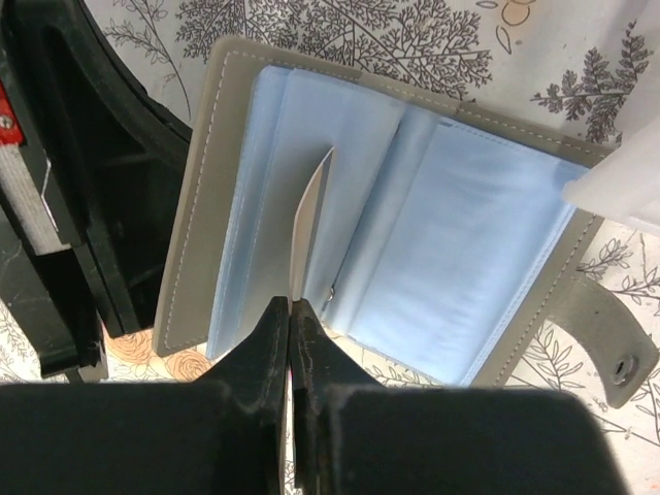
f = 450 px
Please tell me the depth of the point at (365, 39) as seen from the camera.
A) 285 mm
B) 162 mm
B) 162 mm
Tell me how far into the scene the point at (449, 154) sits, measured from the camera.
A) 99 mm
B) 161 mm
B) 161 mm
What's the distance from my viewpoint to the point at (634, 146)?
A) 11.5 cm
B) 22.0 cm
A) 11.5 cm
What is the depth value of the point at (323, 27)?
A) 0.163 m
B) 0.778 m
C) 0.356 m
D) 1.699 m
A) 0.163 m
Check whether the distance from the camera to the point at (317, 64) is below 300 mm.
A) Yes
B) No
A) Yes
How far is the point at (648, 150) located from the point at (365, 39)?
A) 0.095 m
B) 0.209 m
A) 0.095 m
